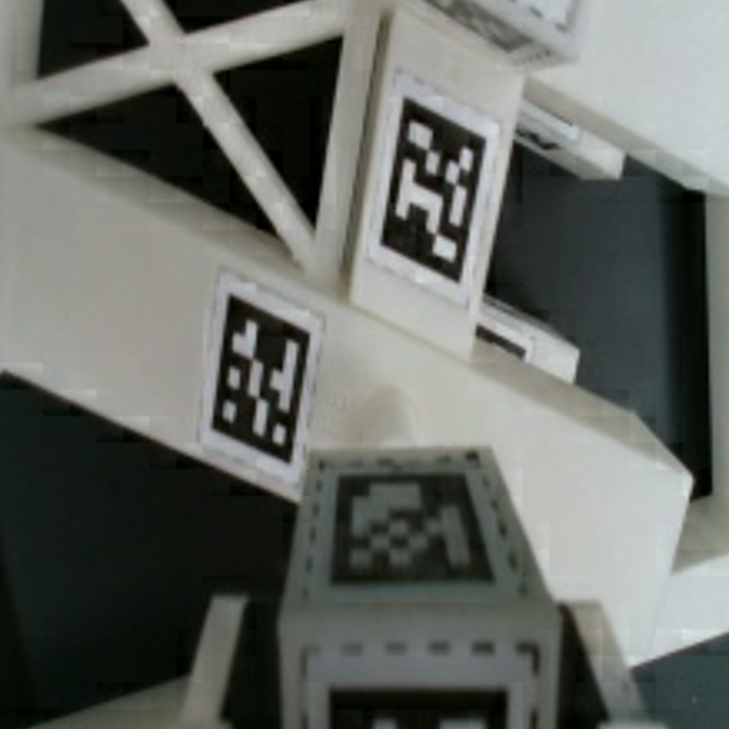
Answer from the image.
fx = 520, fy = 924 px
camera-to-slab at (191, 241) distance: 5.1 inches
farthest of the spot at pixel (494, 311) and the spot at pixel (437, 391): The spot at pixel (494, 311)
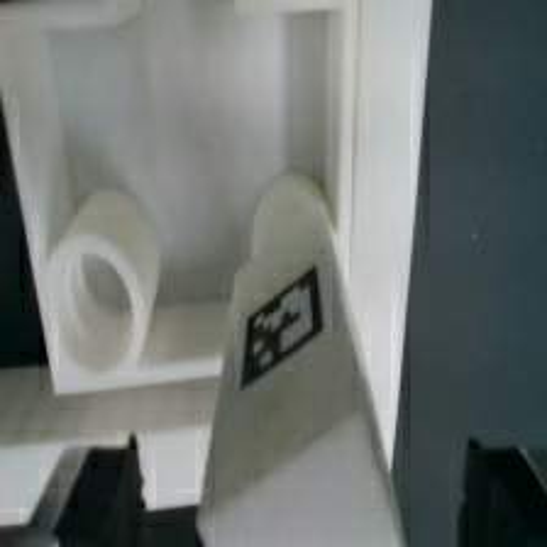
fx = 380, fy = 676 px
camera-to-round socket at (98, 282) distance: 6.1 inches
farthest of the tagged block at (294, 367) and the spot at pixel (130, 40): The spot at pixel (130, 40)
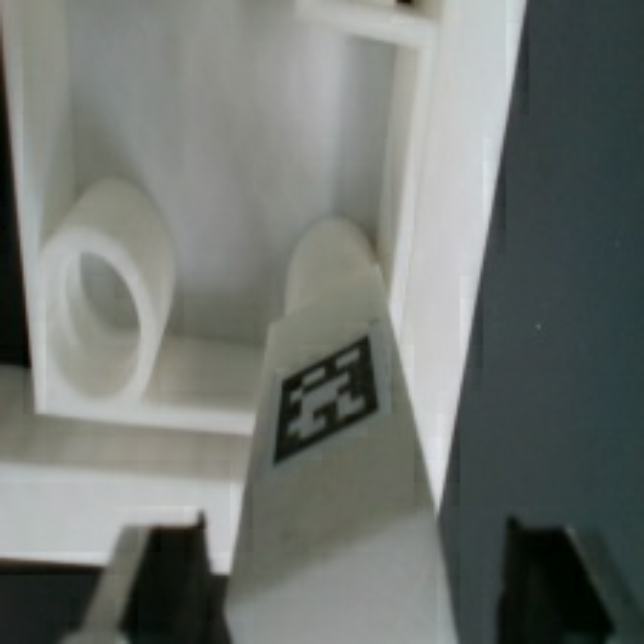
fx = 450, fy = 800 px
camera-to-black-and-white tag at (340, 403) distance: 3.6 inches
farthest of the spot at pixel (357, 320) and the round peg at (110, 288): The round peg at (110, 288)
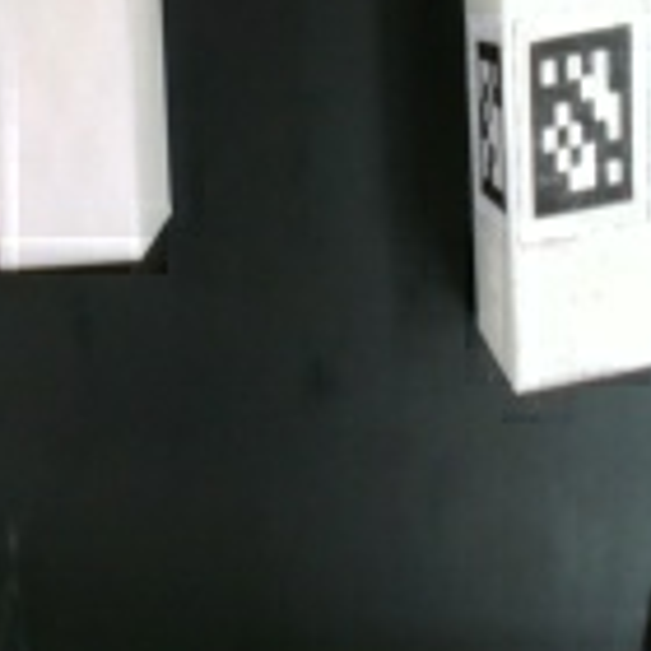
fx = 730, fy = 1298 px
camera-to-square tag at (560, 151) distance: 5.9 inches
farthest of the spot at pixel (281, 123) and the spot at pixel (127, 34): The spot at pixel (281, 123)
